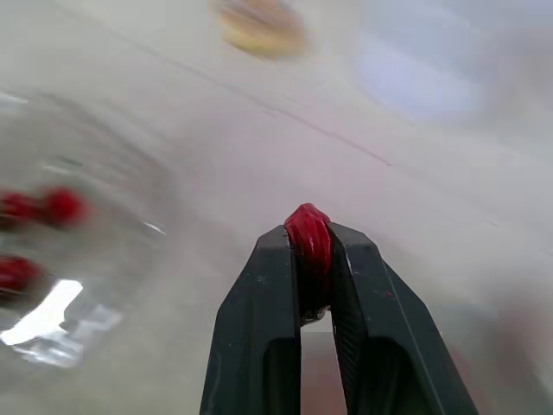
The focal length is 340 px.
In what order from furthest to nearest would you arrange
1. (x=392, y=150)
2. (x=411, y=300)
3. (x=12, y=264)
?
1. (x=392, y=150)
2. (x=12, y=264)
3. (x=411, y=300)

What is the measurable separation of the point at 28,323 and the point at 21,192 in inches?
3.99

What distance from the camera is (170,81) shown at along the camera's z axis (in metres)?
0.336

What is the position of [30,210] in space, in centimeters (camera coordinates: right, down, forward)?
(-17.6, 0.2, 24.2)

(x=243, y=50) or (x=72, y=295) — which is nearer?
(x=72, y=295)

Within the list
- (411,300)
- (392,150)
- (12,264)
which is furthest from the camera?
(392,150)

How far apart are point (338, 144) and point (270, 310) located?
0.896 feet

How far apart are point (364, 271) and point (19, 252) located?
25.7cm

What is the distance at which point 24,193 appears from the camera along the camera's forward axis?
0.254 metres

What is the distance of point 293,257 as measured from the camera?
0.074m

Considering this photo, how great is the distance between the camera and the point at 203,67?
0.351 metres

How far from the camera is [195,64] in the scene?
0.352 metres

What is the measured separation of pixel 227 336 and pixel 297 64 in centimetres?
35.8

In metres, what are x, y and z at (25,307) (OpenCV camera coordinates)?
(-0.161, 0.064, 0.217)

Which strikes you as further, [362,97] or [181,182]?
[362,97]

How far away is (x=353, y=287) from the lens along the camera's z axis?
6.5 centimetres

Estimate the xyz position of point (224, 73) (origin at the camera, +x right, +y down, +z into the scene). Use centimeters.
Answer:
(-5.3, -13.9, 35.0)

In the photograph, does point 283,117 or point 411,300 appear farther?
point 283,117

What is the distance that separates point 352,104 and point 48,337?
1.047ft

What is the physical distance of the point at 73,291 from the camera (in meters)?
0.226

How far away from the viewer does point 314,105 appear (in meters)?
0.339

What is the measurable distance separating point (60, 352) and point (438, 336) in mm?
228

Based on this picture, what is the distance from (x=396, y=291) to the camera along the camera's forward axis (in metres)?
0.065
